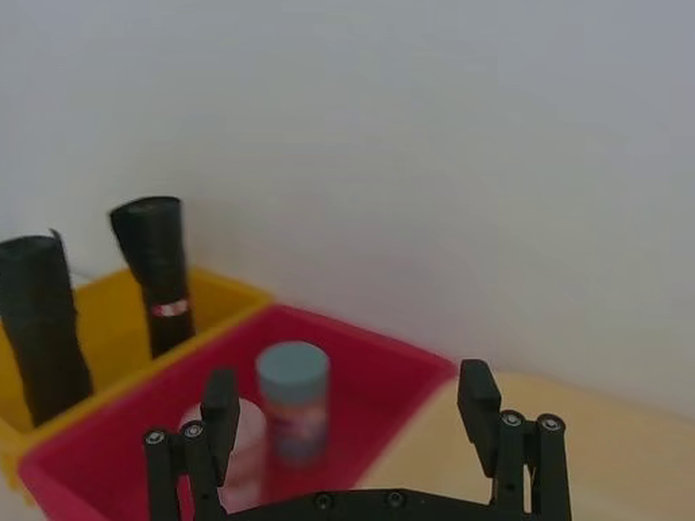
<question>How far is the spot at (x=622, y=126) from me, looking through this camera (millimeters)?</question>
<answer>Maybe 305 millimeters.</answer>
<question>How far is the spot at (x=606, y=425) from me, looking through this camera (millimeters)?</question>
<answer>Maybe 339 millimeters.</answer>
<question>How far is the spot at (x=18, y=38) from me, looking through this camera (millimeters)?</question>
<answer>Maybe 584 millimeters.</answer>
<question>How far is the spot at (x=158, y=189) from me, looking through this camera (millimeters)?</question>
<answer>Maybe 548 millimeters.</answer>
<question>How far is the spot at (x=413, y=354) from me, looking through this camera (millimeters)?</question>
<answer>Maybe 408 millimeters.</answer>
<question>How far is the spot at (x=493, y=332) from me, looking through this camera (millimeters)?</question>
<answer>Maybe 395 millimeters.</answer>
